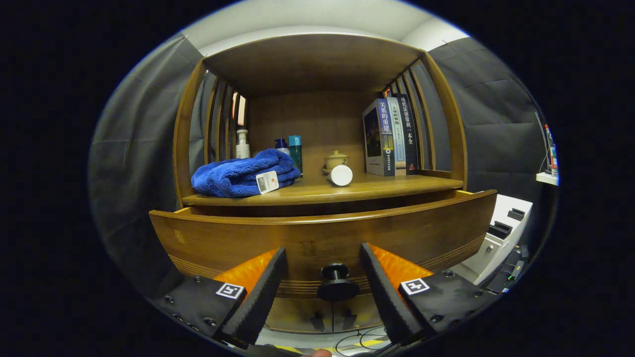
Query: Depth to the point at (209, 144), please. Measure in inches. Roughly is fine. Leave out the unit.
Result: 13
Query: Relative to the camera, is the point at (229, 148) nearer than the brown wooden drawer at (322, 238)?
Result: No.
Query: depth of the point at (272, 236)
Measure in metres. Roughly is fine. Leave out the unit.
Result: 0.15
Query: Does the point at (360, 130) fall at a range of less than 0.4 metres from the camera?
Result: No.
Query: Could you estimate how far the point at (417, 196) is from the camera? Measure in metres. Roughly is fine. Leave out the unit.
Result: 0.25
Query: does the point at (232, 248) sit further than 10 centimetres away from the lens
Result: Yes.
